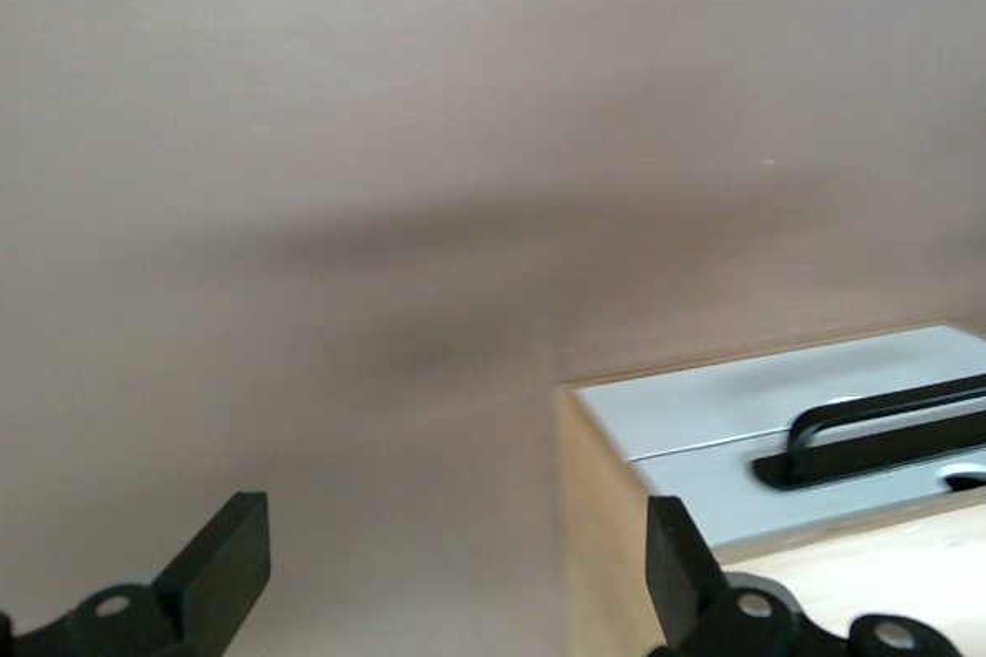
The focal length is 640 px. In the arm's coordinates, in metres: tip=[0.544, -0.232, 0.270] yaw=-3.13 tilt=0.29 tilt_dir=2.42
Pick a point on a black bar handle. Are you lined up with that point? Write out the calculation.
Black bar handle: at (920, 399)
Where the gripper would land: (392, 247)
Offset right in the picture ≈ 0.280 m
Offset up in the picture ≈ -0.072 m
Picture right, in the arm's axes = (cos(yaw), sin(yaw)) = (cos(-3.13), sin(-3.13)) = (-1.000, -0.012)
Picture up, in the arm's axes = (-sin(yaw), cos(yaw)) = (0.012, -1.000)
Move = offset right · picture right + offset up · picture up = 0.280 · (-1.000, -0.012) + (-0.072) · (0.012, -1.000) = (-0.281, 0.069) m
Goal = tip + move = (0.544, -0.232) + (-0.281, 0.069) = (0.263, -0.163) m
Distance to move = √((-0.281)² + 0.069²) = 0.289 m
Lined up (within 0.02 m)? 0.289 ≥ 0.02, so no
